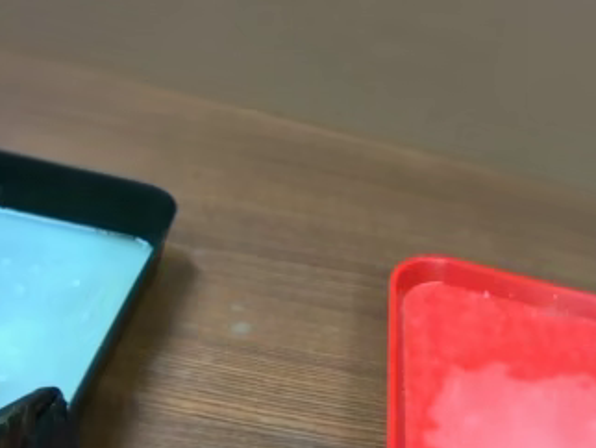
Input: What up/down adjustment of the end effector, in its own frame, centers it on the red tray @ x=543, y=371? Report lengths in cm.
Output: down: 19.0
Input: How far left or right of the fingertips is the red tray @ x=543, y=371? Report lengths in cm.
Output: right: 10.6
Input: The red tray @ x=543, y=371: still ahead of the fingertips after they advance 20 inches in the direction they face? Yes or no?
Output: no
